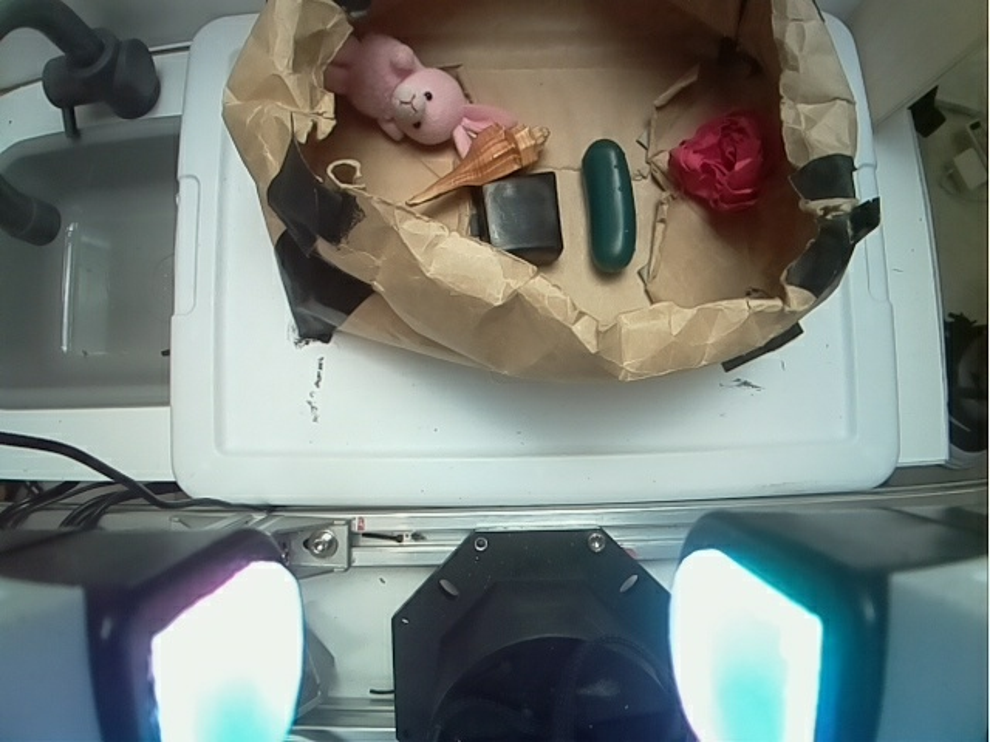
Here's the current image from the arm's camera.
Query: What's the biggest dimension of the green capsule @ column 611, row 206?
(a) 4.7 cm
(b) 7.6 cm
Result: b
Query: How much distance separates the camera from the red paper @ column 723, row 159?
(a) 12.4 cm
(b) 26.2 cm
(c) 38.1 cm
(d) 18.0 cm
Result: b
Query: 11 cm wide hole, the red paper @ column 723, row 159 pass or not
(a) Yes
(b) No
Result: a
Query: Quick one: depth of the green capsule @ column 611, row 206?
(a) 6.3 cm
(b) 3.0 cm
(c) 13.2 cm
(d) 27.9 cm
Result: d
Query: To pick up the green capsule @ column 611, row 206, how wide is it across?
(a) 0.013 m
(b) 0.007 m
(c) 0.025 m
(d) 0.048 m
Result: c
